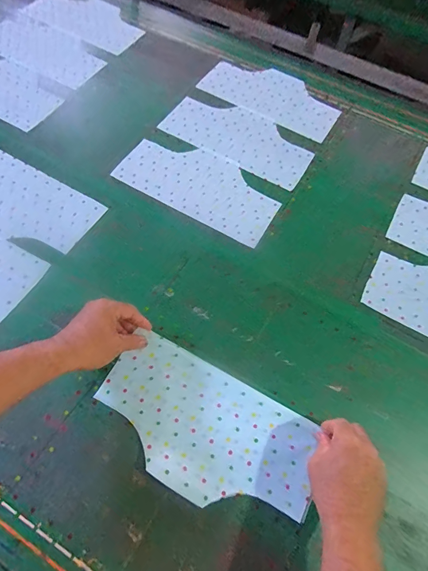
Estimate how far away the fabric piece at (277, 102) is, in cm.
83.3
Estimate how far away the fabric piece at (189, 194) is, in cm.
70.5
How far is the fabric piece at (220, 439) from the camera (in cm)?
50.3
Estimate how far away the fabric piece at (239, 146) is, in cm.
76.6
